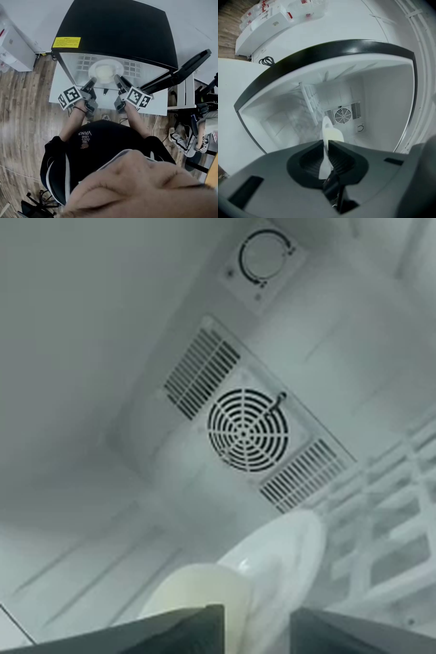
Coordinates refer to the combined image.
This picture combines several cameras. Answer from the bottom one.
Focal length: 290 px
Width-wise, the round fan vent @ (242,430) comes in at 0.079 m.
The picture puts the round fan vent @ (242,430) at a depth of 0.267 m.
